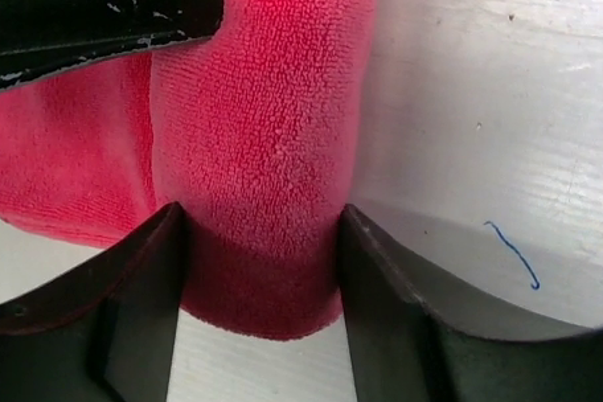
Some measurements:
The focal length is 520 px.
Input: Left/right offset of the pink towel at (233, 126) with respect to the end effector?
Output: left 0.007 metres
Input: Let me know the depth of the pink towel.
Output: 0.127 metres
